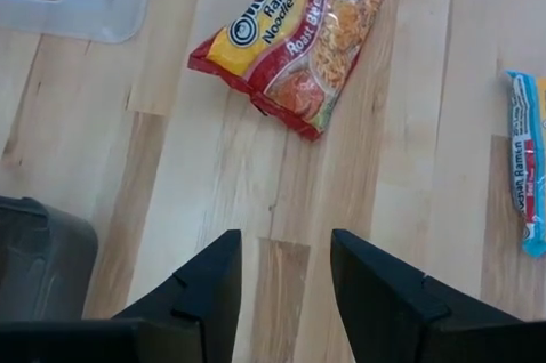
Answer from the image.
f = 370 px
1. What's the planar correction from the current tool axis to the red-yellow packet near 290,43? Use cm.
right 1.9 cm, up 5.9 cm
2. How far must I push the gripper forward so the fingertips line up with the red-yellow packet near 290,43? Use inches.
about 7.7 in
